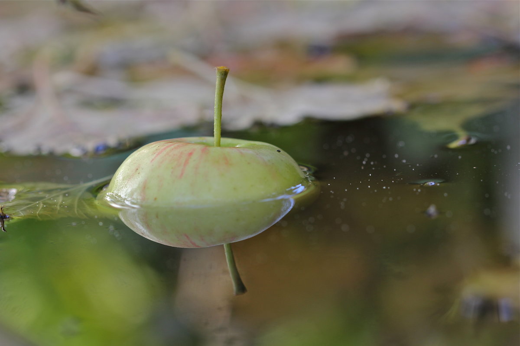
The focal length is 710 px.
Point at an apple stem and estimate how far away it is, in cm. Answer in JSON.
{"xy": [218, 102], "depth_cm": 15.9}
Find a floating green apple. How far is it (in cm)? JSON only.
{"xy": [206, 189], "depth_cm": 14.8}
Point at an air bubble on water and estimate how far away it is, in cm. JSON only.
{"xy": [428, 182], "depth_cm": 16.1}
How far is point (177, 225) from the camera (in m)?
0.14
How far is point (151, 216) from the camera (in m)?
0.15
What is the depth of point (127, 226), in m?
0.15
